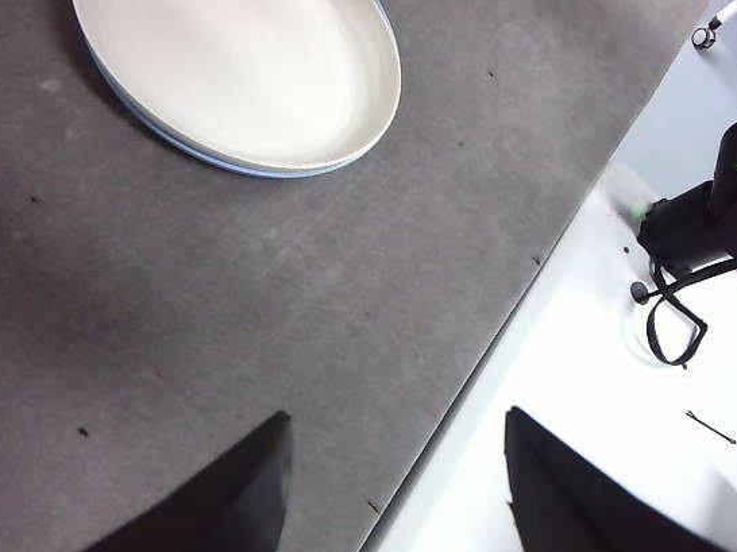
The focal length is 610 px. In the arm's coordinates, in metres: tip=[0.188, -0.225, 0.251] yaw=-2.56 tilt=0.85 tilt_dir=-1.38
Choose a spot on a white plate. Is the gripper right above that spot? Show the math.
White plate: pixel (257, 60)
Spot straight below the gripper: (225, 501)
Offset right in the image ≈ -0.013 m (as if seen from straight overhead; perspective puts the point's pixel right of the landing spot)
Offset up in the image ≈ 0.272 m
Image right, in the arm's axes = (cos(yaw), sin(yaw)) = (cos(-2.56), sin(-2.56)) = (-0.836, -0.549)
Image up, in the arm's axes = (-sin(yaw), cos(yaw)) = (0.549, -0.836)
Move = offset right × image right + offset up × image up = -0.013 × (-0.836, -0.549) + 0.272 × (0.549, -0.836) = (0.160, -0.220) m
Target = tip + move = (0.188, -0.225) + (0.160, -0.220) = (0.348, -0.445) m
Length of the move = √(0.160² + (-0.220)²) = 0.272 m
Lined up (within 0.02 m)? 0.272 ≥ 0.02, so no
